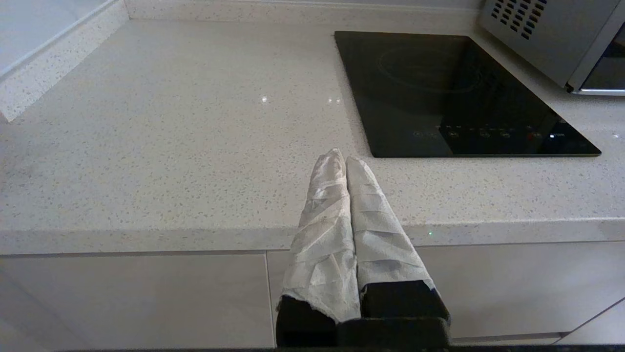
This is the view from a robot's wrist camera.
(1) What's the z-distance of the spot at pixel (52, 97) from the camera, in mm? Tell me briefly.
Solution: Relative to the camera, the spot at pixel (52, 97) sits at a depth of 469 mm.
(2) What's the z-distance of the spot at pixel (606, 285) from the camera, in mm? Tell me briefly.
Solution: Relative to the camera, the spot at pixel (606, 285) sits at a depth of 425 mm.
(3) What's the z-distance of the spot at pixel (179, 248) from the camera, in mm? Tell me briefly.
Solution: Relative to the camera, the spot at pixel (179, 248) sits at a depth of 321 mm.
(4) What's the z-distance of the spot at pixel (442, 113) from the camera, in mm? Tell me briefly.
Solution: Relative to the camera, the spot at pixel (442, 113) sits at a depth of 478 mm.
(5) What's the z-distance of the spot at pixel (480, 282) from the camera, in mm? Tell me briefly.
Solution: Relative to the camera, the spot at pixel (480, 282) sits at a depth of 402 mm.
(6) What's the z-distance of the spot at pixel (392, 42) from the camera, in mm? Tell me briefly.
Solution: Relative to the camera, the spot at pixel (392, 42) sits at a depth of 675 mm.
